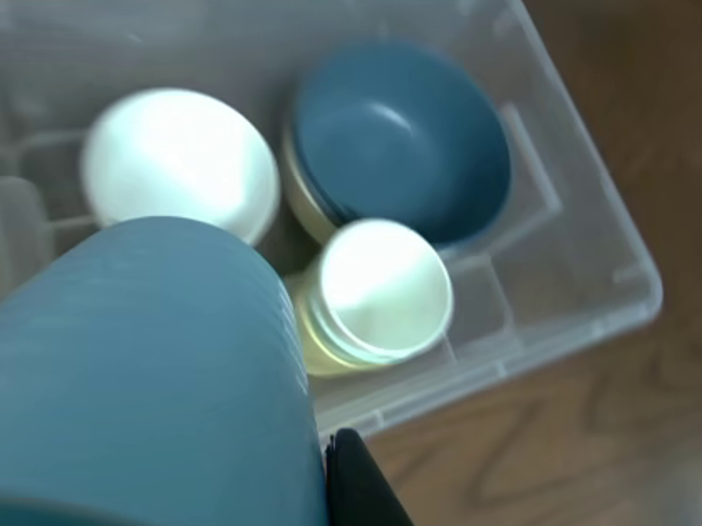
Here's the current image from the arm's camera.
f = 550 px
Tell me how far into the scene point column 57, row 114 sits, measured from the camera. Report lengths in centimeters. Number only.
36.1
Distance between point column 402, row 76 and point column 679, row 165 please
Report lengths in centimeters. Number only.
40.6
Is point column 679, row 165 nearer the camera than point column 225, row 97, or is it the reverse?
point column 225, row 97
